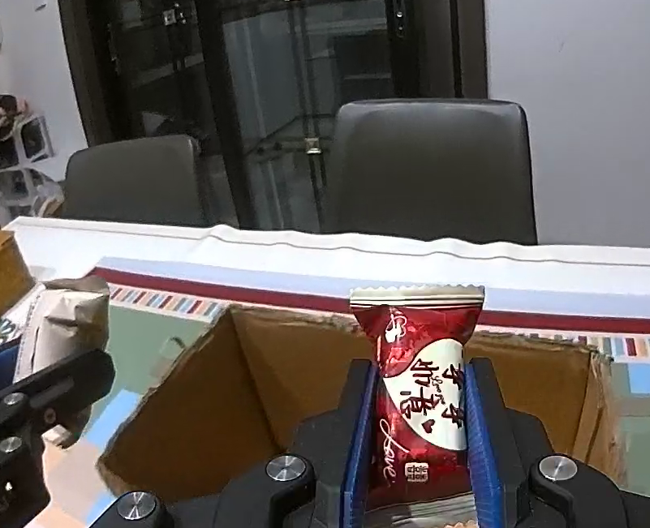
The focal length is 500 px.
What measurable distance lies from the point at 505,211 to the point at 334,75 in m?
0.876

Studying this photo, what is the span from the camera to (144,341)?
55.9 cm

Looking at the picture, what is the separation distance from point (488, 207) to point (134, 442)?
28.57 inches

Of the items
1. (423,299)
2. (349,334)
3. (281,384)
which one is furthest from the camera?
(281,384)

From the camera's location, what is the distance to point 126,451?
234 millimetres

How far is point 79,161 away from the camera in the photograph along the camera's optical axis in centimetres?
97.3

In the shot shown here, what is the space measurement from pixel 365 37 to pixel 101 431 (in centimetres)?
128.8

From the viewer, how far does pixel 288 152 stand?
1712mm

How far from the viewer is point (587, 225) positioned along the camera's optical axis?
50.45 inches

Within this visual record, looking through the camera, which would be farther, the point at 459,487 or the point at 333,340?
the point at 333,340

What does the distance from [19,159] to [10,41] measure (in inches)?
21.24

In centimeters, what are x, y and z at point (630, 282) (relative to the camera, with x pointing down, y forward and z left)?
(2.5, 49.1, -34.3)

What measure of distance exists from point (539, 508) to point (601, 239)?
144.4 centimetres

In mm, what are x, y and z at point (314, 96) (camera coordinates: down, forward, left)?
(-535, 1549, 45)

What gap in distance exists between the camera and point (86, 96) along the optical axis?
5.910 ft

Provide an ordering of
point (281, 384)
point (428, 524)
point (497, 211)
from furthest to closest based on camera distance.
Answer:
point (497, 211) → point (281, 384) → point (428, 524)

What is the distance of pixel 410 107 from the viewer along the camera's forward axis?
86.9 cm

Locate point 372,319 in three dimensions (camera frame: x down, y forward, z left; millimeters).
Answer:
(14, 123, -11)

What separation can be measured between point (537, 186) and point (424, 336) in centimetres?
131.5

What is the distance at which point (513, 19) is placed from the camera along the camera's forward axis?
3.518ft

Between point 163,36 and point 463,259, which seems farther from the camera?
point 163,36

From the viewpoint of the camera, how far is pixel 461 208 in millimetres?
847

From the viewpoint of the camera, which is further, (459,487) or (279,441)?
(279,441)
